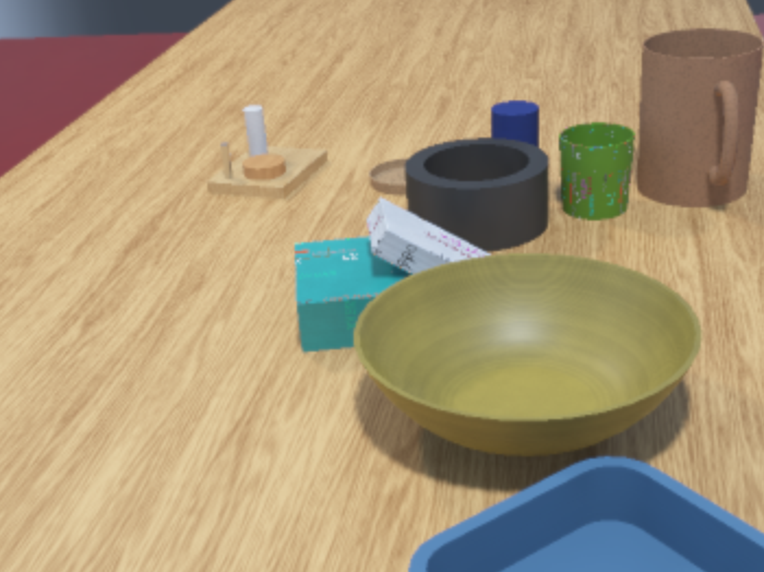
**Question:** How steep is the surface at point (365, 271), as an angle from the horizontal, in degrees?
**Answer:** 0

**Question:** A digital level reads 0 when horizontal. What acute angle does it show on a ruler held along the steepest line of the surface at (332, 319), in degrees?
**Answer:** 90

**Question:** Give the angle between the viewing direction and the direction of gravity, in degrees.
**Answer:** 64

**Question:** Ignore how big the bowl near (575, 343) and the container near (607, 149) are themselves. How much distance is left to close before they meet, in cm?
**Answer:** 16.7

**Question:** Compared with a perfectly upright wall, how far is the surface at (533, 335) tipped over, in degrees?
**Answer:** 50

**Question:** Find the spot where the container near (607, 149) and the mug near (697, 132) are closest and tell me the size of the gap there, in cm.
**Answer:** 1.5

